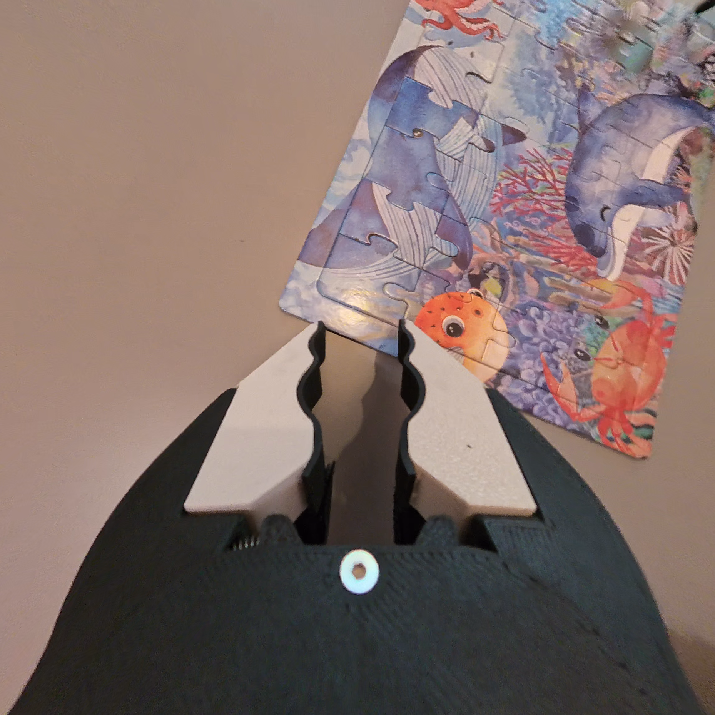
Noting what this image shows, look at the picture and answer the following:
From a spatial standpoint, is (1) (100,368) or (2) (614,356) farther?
(2) (614,356)

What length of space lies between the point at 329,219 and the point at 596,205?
0.159 m

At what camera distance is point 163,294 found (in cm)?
14.6

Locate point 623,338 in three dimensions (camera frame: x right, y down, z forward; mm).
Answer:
(153, -11, 176)

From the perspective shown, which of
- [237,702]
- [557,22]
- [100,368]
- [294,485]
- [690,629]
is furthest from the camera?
[557,22]

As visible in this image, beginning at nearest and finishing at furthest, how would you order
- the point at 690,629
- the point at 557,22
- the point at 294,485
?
the point at 294,485
the point at 690,629
the point at 557,22

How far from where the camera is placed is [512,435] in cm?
7.7

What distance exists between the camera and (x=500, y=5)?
18.7 centimetres

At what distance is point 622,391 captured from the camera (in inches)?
6.81

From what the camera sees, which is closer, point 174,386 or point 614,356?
point 174,386

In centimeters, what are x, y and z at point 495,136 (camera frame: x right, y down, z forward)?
(8.0, -12.8, 17.8)

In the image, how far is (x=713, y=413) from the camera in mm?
179

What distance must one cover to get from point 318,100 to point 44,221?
0.144 meters

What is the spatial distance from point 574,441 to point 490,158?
0.542 feet

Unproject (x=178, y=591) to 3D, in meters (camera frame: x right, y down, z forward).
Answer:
(-0.027, 0.035, 0.047)

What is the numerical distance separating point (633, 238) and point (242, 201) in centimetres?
22.6

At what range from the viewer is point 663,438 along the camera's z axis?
0.173 m

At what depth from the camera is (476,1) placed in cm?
18.5

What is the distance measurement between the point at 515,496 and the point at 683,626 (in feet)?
0.682

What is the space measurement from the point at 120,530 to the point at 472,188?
0.666ft

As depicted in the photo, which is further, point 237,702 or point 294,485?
point 294,485

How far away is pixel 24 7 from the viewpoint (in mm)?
149

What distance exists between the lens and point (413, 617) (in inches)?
1.75
